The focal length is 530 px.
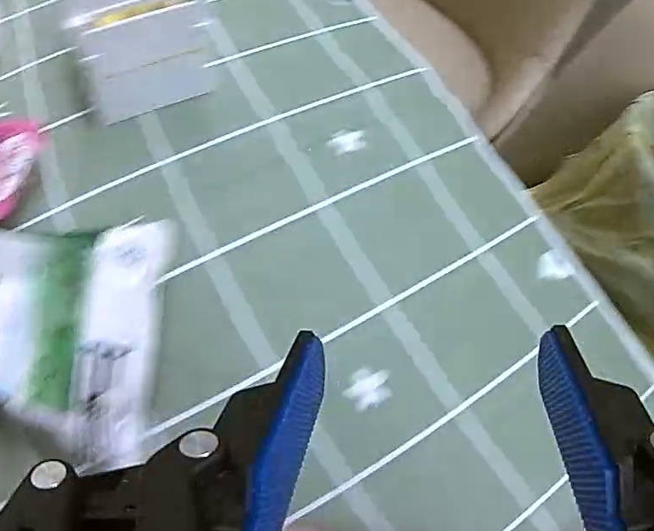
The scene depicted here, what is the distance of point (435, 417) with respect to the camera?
18.4 cm

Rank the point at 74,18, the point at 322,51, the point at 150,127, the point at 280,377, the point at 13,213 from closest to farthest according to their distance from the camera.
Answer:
the point at 280,377
the point at 74,18
the point at 13,213
the point at 150,127
the point at 322,51

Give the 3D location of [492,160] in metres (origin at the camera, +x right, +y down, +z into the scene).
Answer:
(0.077, -0.049, 0.235)

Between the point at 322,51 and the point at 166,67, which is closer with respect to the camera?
the point at 166,67

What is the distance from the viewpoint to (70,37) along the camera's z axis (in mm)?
234

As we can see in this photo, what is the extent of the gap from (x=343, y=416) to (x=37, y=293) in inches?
4.40

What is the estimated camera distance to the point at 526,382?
0.19m

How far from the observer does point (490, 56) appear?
75.0cm

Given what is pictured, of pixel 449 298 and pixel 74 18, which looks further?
pixel 449 298

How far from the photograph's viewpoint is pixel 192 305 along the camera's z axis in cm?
19.0

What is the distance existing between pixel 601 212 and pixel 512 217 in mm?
50

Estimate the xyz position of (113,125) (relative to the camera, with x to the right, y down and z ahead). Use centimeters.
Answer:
(-9.8, -5.9, 21.6)

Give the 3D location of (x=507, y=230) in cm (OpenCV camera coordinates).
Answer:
(7.9, -1.5, 22.1)

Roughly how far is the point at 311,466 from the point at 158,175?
5.04 inches

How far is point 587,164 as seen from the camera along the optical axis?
258mm

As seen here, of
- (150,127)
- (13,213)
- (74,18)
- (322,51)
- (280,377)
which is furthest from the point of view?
(322,51)

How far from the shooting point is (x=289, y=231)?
0.679 ft

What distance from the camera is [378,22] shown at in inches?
10.43

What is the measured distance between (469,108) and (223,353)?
2.073ft

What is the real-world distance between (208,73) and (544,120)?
23.2 cm

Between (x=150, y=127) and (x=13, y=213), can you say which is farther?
(x=150, y=127)

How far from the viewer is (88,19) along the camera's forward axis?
16.5cm

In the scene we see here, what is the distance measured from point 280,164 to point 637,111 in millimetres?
200
